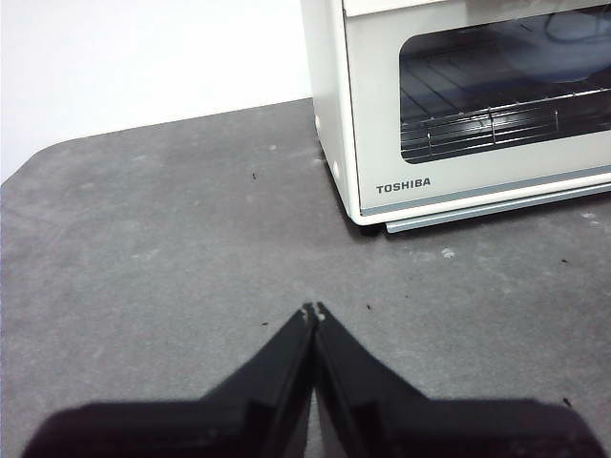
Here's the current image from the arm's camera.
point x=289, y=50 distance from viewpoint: 26.5 inches
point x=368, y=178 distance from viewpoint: 12.5 inches
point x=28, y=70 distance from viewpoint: 24.8 inches
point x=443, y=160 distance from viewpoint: 12.5 inches
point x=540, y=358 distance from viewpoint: 9.7 inches
